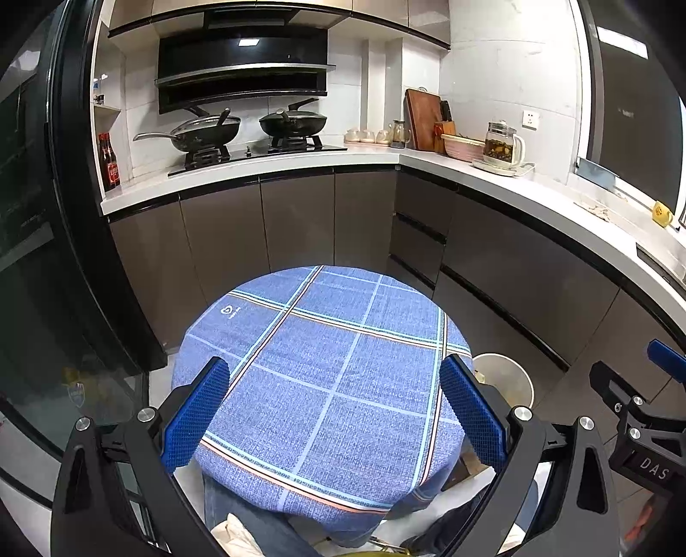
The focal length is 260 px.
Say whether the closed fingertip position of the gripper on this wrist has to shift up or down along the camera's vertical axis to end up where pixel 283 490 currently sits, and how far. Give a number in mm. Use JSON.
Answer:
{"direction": "down", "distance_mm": 219}

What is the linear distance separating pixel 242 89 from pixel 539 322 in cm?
160.1

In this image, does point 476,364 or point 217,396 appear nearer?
point 217,396

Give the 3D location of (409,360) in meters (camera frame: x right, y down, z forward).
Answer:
(0.126, 0.128, 0.439)

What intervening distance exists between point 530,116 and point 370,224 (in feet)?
3.429

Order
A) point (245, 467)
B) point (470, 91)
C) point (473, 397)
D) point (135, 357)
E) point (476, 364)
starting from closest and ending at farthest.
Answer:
point (473, 397)
point (245, 467)
point (476, 364)
point (135, 357)
point (470, 91)

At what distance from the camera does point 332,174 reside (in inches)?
39.25

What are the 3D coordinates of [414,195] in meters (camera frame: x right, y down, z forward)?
(0.335, -0.403, 1.072)

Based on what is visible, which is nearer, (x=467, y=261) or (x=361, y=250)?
(x=467, y=261)

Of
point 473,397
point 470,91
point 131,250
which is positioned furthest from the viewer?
point 470,91

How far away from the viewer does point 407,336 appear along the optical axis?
485 mm

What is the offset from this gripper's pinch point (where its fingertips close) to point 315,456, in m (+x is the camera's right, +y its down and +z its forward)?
(-0.029, 0.191, 0.168)

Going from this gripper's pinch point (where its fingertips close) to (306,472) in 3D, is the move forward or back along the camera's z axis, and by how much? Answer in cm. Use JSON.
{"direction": "forward", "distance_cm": 14.6}

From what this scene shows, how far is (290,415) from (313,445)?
0.196ft

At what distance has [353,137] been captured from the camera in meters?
1.398

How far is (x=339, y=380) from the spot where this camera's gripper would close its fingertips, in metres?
0.298

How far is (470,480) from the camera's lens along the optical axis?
2.146ft

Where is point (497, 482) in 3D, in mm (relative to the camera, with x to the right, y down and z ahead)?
(39, 48, 42)

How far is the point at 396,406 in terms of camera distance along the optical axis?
0.364 m

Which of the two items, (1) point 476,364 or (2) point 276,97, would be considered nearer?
(1) point 476,364

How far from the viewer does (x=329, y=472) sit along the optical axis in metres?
0.278

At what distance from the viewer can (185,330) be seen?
3.520 feet

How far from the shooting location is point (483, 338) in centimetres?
91.6

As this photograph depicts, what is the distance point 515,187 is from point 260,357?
2.922 feet

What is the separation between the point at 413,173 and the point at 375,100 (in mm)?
720

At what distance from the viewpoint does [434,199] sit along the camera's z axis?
0.971m

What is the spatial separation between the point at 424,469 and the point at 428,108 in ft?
5.420
